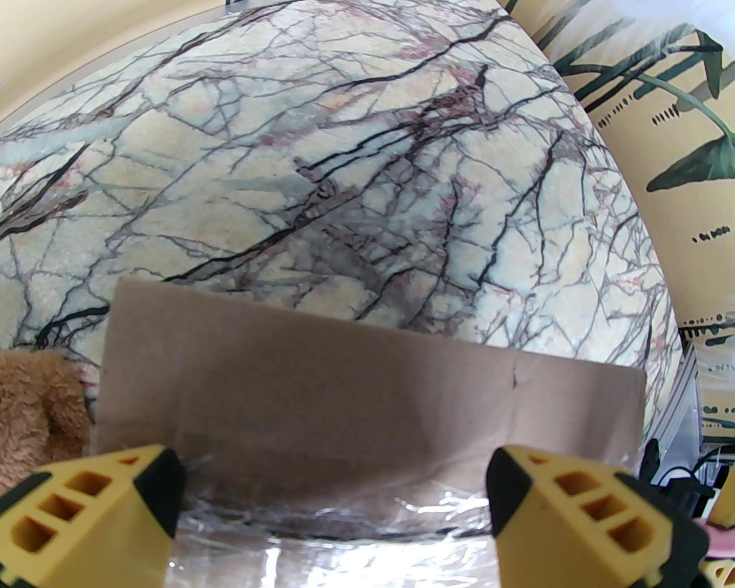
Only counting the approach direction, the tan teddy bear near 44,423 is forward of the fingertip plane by 42 mm.
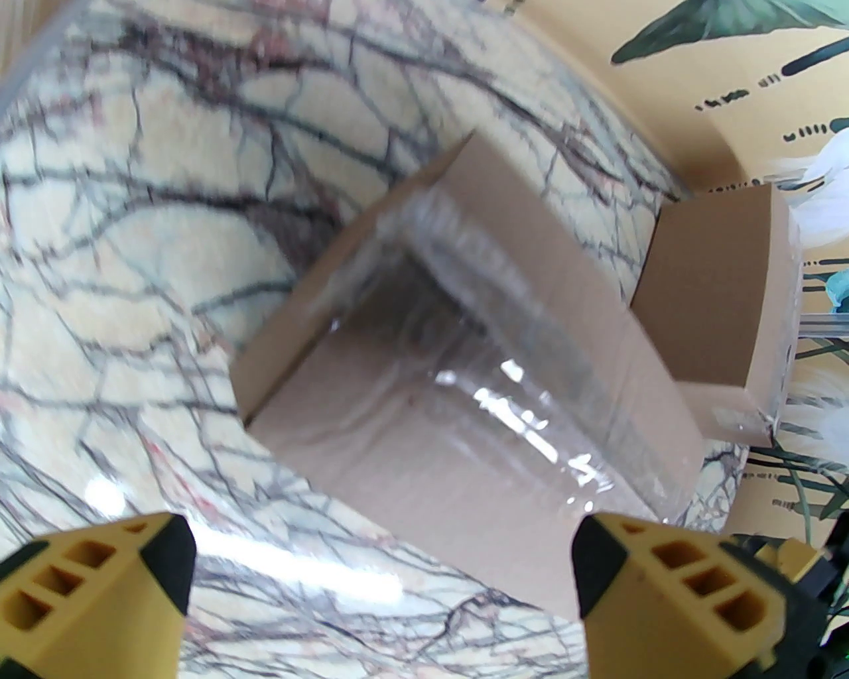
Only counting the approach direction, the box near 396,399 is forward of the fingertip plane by 41 mm.
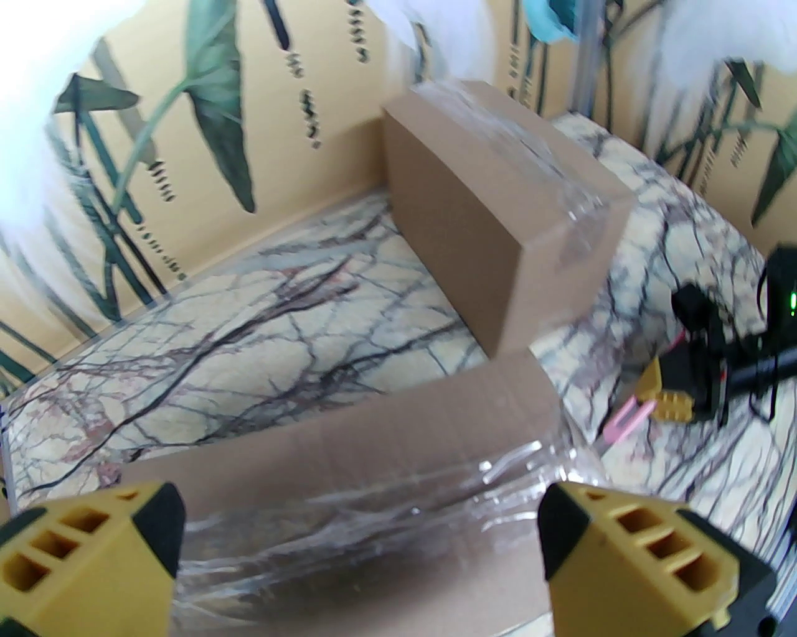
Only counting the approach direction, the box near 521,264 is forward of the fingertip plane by 183 mm.
